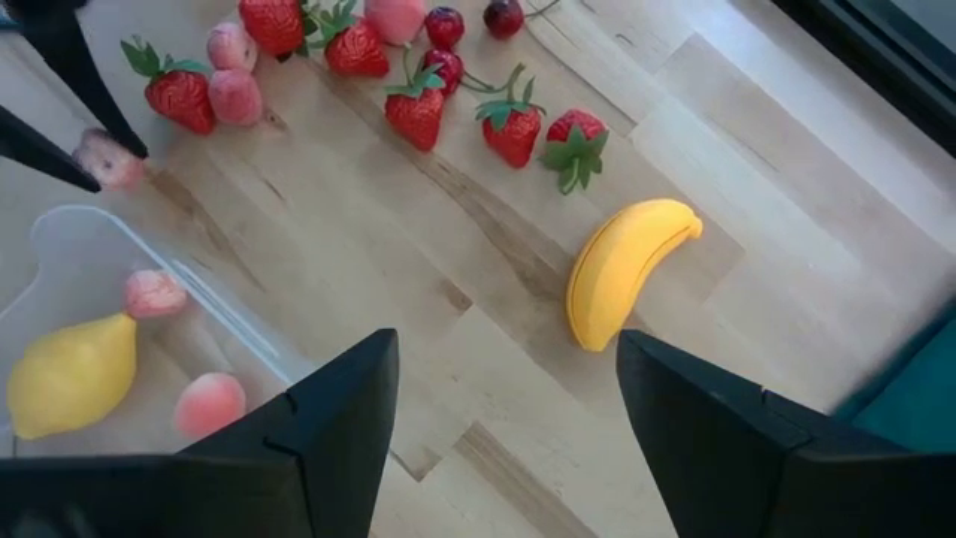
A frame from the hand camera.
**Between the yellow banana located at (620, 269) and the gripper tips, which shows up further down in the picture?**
The gripper tips

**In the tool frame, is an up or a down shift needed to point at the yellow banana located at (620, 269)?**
Down

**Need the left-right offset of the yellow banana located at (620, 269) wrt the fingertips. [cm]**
Right 6.1 cm

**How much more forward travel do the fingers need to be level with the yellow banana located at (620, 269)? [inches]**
5.2 in

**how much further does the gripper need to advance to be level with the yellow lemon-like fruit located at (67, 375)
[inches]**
3.3 in

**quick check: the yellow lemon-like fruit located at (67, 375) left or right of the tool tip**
Left

